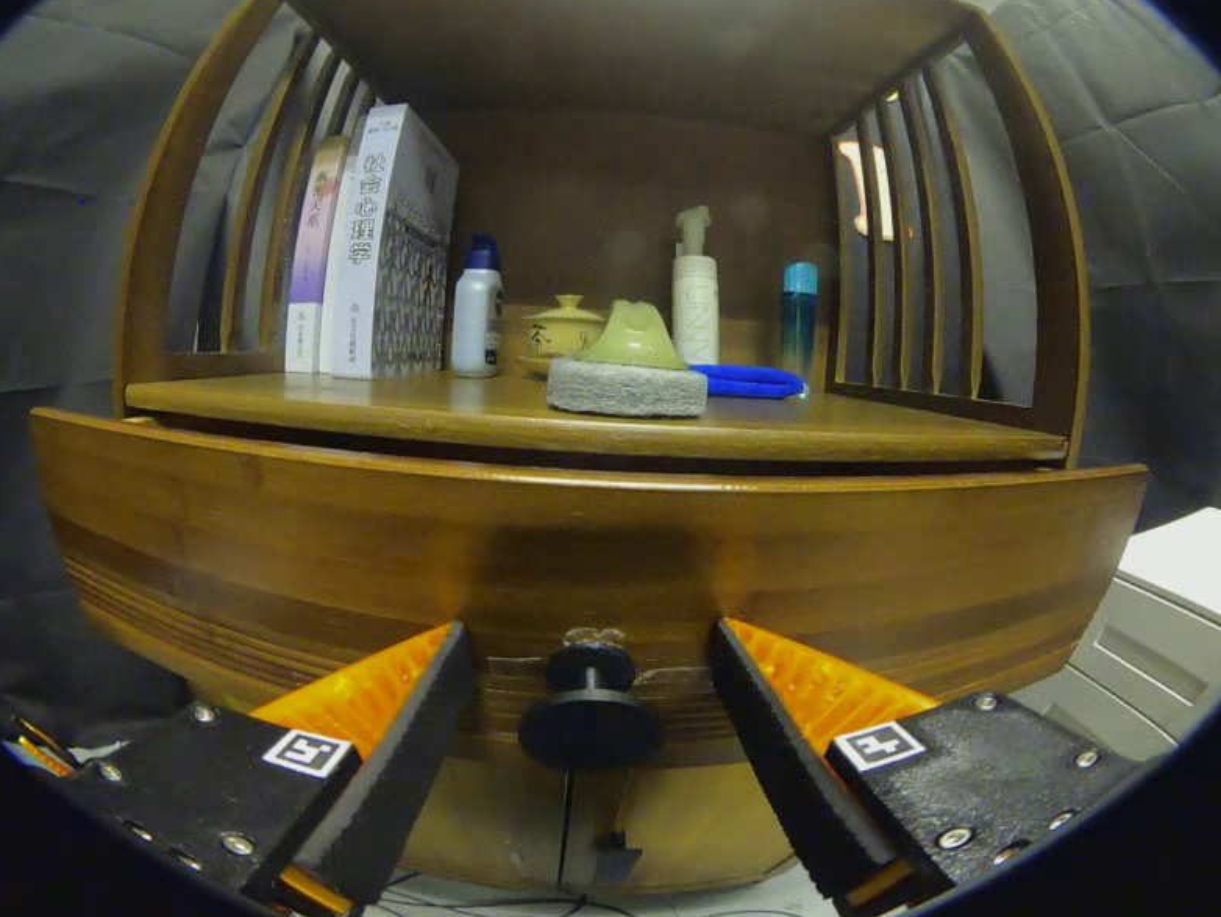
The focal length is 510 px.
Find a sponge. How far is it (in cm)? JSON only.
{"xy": [595, 388], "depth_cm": 21.2}
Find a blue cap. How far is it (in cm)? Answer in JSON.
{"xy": [803, 278], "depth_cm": 44.0}
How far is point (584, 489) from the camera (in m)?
0.14
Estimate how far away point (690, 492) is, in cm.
14.0
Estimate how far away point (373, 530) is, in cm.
14.1
